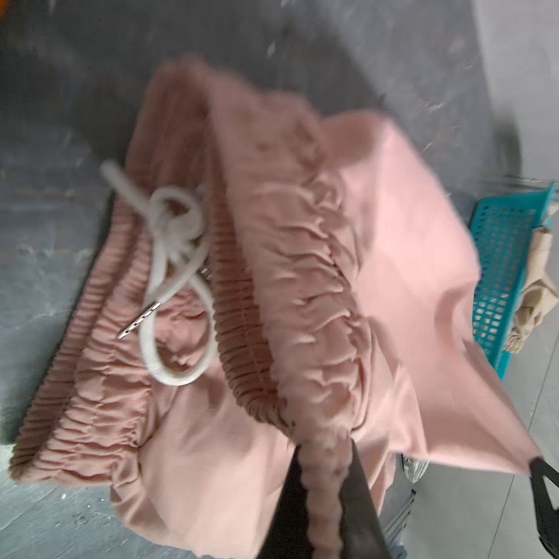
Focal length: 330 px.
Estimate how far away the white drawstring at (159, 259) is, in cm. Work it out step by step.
True size ≈ 7.7 cm
Edge pixels: (153, 192), (171, 385)
Size in the image = √((171 - 153)² + (385 - 192)²) = 194 px
Depth = focal length · true size / size in the image = 330 · 7.7 / 194 = 13.1 cm
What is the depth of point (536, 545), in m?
0.665
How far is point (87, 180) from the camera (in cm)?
12.1
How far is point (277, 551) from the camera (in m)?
0.062
